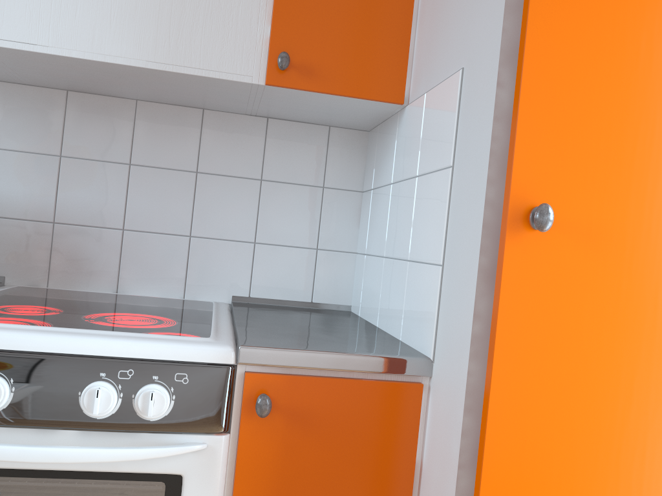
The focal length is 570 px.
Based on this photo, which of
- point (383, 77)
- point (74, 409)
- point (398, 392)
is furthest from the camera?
point (383, 77)

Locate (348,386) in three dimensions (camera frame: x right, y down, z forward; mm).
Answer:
(63, 265, 1048)

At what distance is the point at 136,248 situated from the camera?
1.63 metres

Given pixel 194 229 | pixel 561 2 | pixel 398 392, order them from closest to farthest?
pixel 561 2, pixel 398 392, pixel 194 229

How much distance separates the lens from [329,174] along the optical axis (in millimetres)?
1718

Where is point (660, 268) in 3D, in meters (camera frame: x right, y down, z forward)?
(0.51, 0.04, 0.84)

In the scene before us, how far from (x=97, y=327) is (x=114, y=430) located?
192mm

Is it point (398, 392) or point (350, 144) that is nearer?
point (398, 392)

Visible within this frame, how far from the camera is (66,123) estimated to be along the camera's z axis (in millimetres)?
1596

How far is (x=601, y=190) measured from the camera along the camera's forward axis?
83cm

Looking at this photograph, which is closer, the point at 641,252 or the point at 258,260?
the point at 641,252

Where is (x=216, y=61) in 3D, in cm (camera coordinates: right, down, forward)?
(-22, -41, 132)

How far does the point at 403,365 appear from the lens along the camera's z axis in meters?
1.06

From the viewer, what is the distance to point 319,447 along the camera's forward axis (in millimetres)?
1040

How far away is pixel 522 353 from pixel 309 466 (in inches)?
17.7

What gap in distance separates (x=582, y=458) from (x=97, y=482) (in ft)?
2.56

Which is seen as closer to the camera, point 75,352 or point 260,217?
point 75,352

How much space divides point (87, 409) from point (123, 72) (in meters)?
0.79

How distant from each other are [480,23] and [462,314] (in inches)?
20.4

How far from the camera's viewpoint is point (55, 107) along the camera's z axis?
1590 millimetres

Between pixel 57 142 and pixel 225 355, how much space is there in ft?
3.06

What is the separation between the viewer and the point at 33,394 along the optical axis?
3.11 ft

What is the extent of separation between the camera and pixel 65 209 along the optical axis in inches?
62.9
